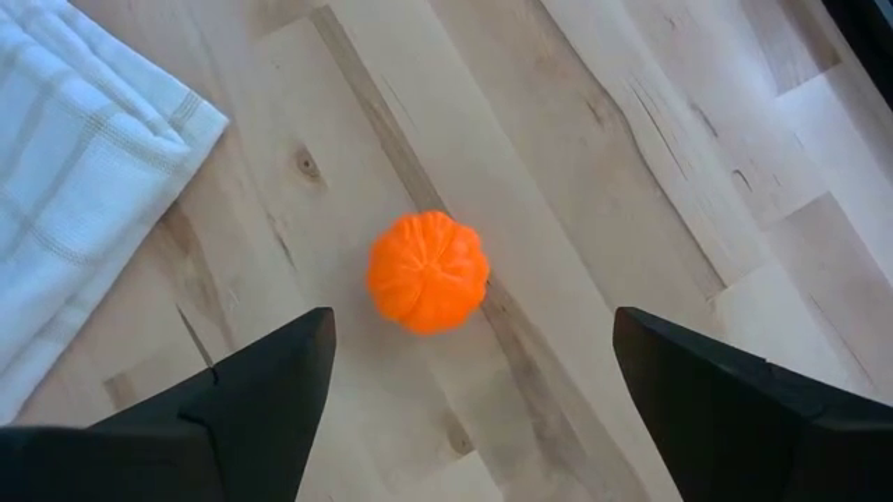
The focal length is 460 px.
The range from the camera to the orange toy fruit is 7 inches.
Pointing the fingers straight at the white checked cloth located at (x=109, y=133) calls for a shift of 5 inches left and 1 inch up.
Horizontally, the orange toy fruit is offset from the gripper to the left.
In the gripper's forward direction, the gap from the tips to the white checked cloth measures 3 inches.
